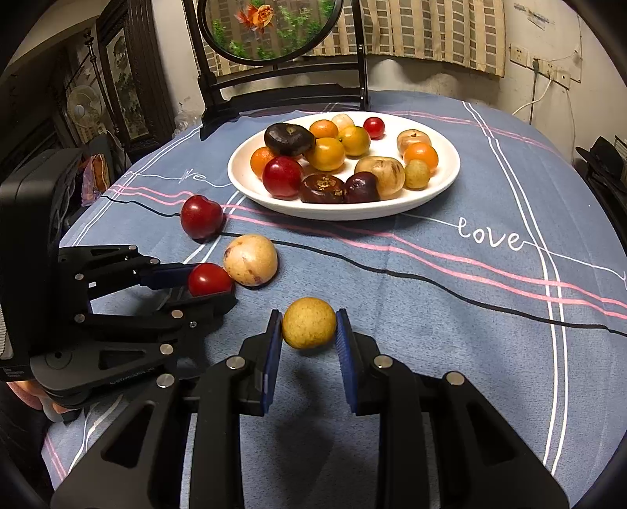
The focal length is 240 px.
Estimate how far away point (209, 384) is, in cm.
6.2
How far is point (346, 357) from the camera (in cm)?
8.5
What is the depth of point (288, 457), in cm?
9.4
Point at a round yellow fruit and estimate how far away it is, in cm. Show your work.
Position in the image: (308, 322)
Opposite edges: (309, 296), (309, 349)
Size in the image = 349 − 296 = 53 px
Real size ≈ 2.6 cm
Depth = focal length × real size ÷ size in the image = 240 × 2.6 ÷ 53 = 11.8 cm
